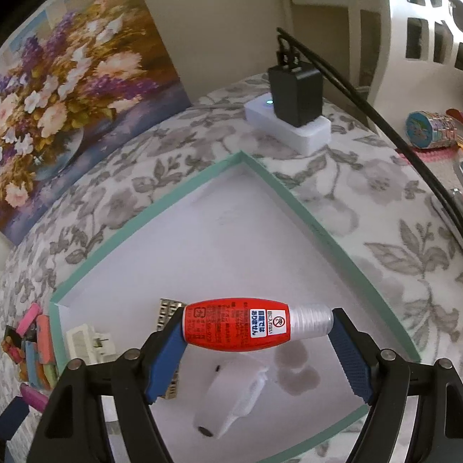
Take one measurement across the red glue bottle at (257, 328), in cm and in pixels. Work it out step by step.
Real size ≈ 2.4 cm
Endpoints: (257, 298), (257, 349)
Apparent size = 349 - 298 = 51 px
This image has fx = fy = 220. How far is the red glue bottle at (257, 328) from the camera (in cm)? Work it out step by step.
Depth = focal length · real size / apparent size = 220 · 2.4 / 51 = 10.4 cm
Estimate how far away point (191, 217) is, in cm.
20.6
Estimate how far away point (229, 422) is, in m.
0.092
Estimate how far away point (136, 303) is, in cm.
17.9
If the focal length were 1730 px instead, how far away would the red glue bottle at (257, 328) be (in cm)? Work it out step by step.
Depth = focal length · real size / apparent size = 1730 · 2.4 / 51 = 81.4 cm
